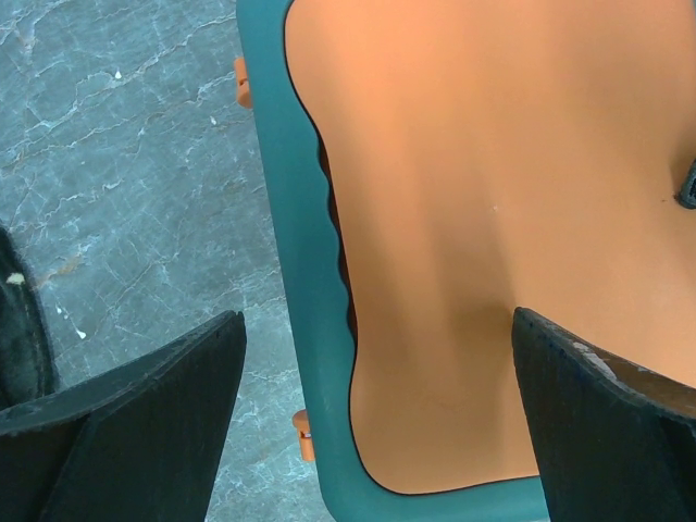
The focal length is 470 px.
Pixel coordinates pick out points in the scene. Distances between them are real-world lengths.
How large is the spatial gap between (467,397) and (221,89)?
27.4 centimetres

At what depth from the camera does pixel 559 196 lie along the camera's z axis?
0.476ft

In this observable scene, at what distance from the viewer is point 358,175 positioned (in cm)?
15.7

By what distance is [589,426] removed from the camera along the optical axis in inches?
3.52

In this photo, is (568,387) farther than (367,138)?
No

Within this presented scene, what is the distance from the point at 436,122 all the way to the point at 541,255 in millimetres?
55

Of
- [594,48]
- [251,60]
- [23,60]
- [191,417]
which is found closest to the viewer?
[191,417]

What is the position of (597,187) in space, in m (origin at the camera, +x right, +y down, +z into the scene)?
(0.079, -0.023, 0.143)

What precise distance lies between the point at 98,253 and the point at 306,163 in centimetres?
24.8

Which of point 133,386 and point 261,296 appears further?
point 261,296

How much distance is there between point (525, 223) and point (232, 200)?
0.752 feet

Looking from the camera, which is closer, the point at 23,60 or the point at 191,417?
the point at 191,417

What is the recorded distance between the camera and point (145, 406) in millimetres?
89

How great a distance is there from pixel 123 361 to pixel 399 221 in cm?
26.9

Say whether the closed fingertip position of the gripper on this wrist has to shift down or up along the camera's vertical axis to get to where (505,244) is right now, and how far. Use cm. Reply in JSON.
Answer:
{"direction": "up", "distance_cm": 2.4}

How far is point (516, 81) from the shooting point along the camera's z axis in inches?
5.80

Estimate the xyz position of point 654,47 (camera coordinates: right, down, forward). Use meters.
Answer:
(0.096, -0.067, 0.140)

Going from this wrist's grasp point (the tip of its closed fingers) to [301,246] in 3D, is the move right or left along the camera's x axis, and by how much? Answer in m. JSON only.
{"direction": "left", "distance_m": 0.025}

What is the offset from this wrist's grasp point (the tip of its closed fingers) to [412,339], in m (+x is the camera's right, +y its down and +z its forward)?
(0.012, 0.007, 0.005)

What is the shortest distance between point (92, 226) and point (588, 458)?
1.148ft

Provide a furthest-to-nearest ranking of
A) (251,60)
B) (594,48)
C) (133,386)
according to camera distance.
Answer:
(251,60) > (594,48) > (133,386)

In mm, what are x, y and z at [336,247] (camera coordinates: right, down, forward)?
(-3, -5, 159)

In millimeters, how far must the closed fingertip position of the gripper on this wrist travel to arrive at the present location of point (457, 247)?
35

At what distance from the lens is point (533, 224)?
0.481ft

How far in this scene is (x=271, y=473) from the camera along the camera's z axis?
0.323 metres

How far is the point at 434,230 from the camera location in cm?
15.2

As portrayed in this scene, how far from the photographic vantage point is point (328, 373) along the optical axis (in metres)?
0.159
